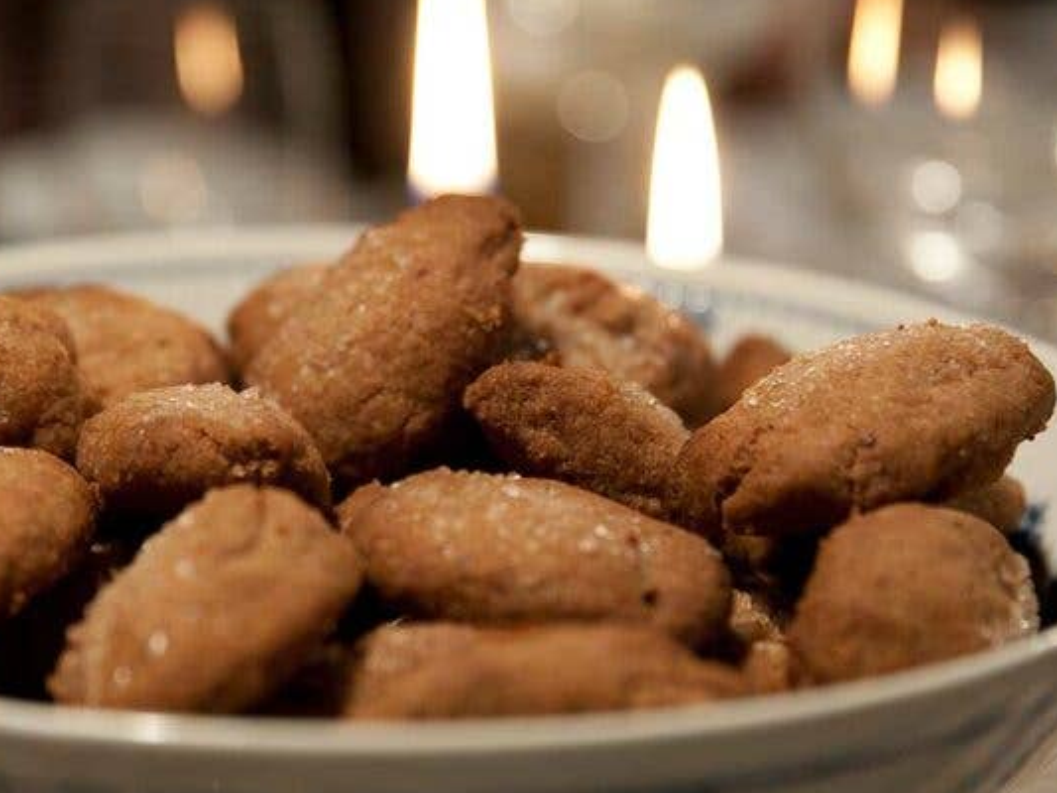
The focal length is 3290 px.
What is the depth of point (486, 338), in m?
0.448
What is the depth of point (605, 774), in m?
0.368
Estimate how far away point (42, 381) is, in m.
0.443
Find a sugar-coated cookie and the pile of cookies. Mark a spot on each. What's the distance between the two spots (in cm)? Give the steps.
Sugar-coated cookie: at (524, 675), depth ≈ 38.6 cm
Pile of cookies: at (338, 490), depth ≈ 44.6 cm
Gap across the image ≈ 3.1 cm
Depth gap = 44.6 - 38.6 = 6.0 cm
Distance = sqrt(gap across the image^2 + depth gap^2) = sqrt(3.1^2 + 6.0^2) = 6.8 cm
